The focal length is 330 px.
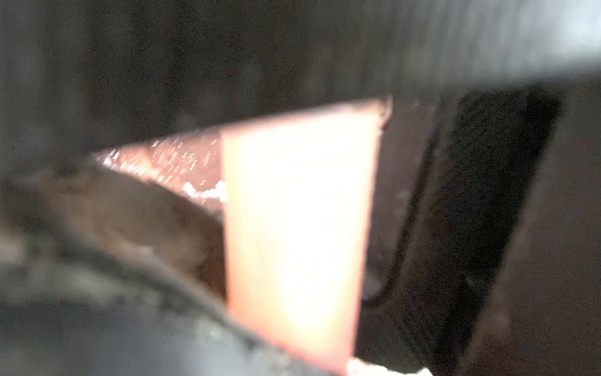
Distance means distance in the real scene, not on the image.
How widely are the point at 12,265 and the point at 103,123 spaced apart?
0.021 meters

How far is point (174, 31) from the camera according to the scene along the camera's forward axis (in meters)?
0.022

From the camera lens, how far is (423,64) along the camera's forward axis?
2.4 cm

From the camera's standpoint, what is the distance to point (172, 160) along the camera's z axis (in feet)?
0.940

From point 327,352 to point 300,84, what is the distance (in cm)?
4.3

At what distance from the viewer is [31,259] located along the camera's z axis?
0.034 m

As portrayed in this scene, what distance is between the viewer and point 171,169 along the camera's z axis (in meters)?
0.281

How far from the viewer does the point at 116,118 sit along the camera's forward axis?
0.023 meters

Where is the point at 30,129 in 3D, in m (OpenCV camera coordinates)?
(-0.019, -0.004, 0.022)

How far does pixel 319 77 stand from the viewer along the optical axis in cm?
2.4

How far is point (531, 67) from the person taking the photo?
2.5 cm

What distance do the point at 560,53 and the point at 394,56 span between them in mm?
12

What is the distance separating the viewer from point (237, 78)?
23mm

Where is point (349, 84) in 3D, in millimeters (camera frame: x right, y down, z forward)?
(4, -7, 24)

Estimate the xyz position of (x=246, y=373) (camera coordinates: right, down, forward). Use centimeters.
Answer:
(-0.6, 1.9, 3.7)
